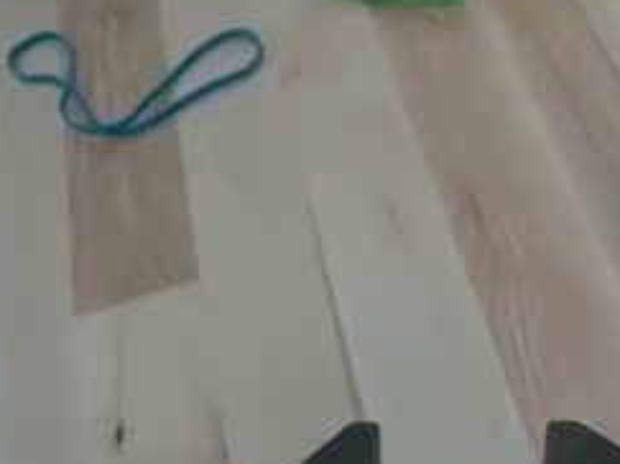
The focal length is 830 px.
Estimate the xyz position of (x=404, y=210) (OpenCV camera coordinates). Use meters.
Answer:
(0.033, -0.007, 0.289)

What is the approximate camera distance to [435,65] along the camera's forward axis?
1.064 feet

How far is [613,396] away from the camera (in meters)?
0.23

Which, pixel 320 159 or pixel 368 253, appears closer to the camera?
pixel 368 253

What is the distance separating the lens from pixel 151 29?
0.38m

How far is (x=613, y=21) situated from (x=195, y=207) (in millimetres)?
173

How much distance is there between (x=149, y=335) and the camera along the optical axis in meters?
0.28

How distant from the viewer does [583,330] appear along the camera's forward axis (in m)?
0.25

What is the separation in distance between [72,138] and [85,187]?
1.12 inches

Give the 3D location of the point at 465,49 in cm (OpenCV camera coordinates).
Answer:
(6.1, -7.0, 32.6)

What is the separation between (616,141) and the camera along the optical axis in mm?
284

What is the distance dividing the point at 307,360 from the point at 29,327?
104 millimetres

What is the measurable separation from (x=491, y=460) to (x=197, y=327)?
0.355ft

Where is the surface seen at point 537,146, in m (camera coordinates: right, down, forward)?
(0.080, -0.030, 0.290)

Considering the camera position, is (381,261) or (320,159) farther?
(320,159)

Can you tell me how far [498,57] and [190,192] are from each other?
0.418ft

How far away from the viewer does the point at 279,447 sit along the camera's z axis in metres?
0.25

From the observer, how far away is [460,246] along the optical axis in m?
0.28

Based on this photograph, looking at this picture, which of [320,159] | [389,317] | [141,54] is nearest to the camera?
[389,317]

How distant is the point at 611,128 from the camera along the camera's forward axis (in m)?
0.29

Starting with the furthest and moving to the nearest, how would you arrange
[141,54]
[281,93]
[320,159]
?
[141,54] → [281,93] → [320,159]

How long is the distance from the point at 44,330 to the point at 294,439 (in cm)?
10.4

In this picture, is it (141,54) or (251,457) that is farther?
(141,54)
